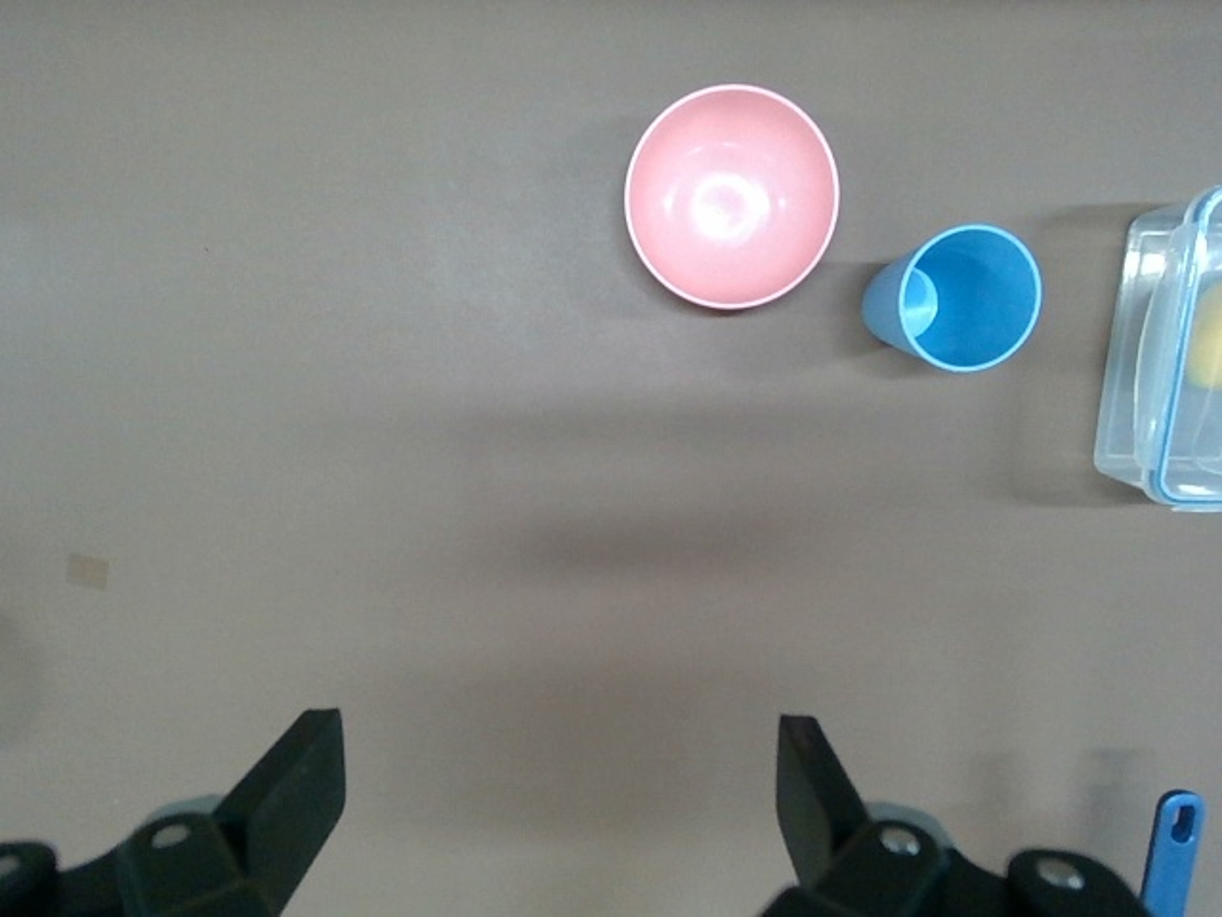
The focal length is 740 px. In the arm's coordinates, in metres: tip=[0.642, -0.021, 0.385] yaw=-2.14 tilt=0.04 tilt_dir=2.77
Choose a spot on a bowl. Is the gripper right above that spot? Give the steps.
Bowl: pixel (732, 190)
Spot straight below the gripper: (592, 464)
Offset right in the picture ≈ 0.098 m
Offset up in the picture ≈ 0.188 m
Picture right, in the arm's axes = (cos(yaw), sin(yaw)) = (cos(-2.14), sin(-2.14)) = (-0.539, -0.842)
Picture up, in the arm's axes = (-sin(yaw), cos(yaw)) = (0.842, -0.539)
Move = offset right × picture right + offset up × picture up = 0.098 × (-0.539, -0.842) + 0.188 × (0.842, -0.539) = (0.105, -0.184) m
Target = tip + move = (0.642, -0.021) + (0.105, -0.184) = (0.747, -0.205) m
Length of the move = √(0.105² + (-0.184)²) = 0.212 m
Lined up (within 0.02 m)? 0.212 ≥ 0.02, so no
